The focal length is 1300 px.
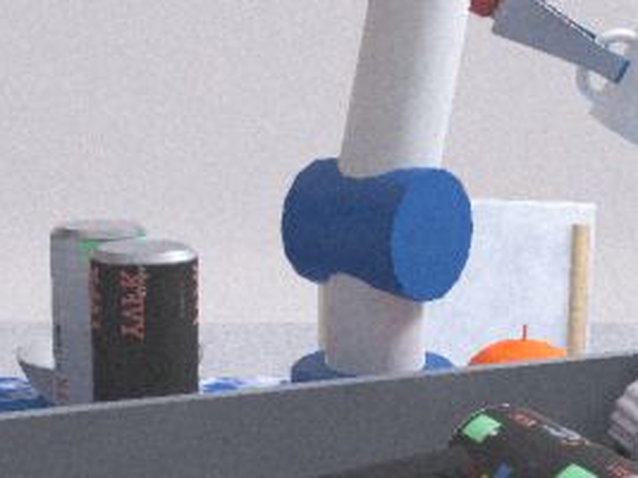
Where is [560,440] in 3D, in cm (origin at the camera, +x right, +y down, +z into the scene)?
(10.5, 8.8, 56.1)

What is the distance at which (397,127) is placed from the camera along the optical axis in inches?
31.20

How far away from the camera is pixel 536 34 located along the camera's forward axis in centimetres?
96.1

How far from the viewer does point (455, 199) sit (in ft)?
2.637

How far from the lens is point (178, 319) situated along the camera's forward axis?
65.4cm

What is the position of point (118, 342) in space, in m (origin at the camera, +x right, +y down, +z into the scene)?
(-0.097, 0.051, 0.650)

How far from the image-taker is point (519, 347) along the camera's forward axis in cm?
73.0

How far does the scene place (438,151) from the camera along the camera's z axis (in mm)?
810

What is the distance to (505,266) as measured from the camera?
6.475 feet

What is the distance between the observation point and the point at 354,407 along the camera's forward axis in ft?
2.087

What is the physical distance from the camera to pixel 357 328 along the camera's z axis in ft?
2.631
